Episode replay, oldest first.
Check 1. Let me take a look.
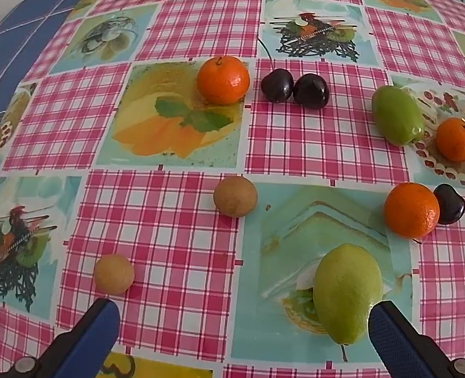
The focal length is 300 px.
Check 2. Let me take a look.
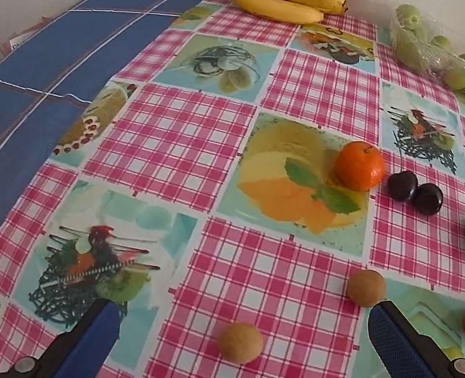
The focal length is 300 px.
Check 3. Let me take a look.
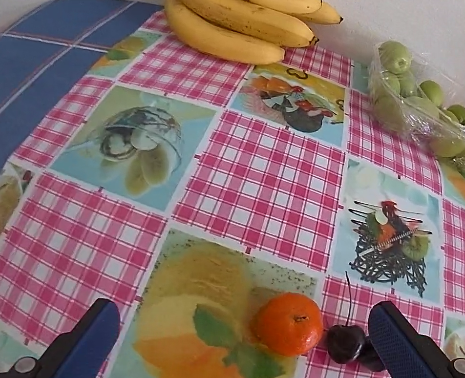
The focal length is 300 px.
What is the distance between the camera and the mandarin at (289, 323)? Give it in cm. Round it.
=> 16 cm
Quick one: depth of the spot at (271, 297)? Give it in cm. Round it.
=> 19 cm
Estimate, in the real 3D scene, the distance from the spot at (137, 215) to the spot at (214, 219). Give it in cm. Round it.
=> 6 cm
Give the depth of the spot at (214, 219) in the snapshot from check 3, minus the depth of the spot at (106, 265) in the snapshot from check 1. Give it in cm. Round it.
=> 6 cm
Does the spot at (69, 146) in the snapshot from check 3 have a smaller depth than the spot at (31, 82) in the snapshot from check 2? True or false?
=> true
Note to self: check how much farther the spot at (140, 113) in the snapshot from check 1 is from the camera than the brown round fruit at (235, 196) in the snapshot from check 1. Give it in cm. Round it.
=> 6 cm
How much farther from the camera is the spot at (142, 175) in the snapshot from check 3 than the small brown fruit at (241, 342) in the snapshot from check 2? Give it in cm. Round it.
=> 8 cm
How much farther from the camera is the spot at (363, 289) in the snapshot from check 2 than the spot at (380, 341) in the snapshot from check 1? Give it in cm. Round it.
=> 8 cm
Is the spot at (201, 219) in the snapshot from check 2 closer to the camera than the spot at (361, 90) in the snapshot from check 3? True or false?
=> true
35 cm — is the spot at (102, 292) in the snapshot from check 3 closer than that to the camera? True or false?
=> true
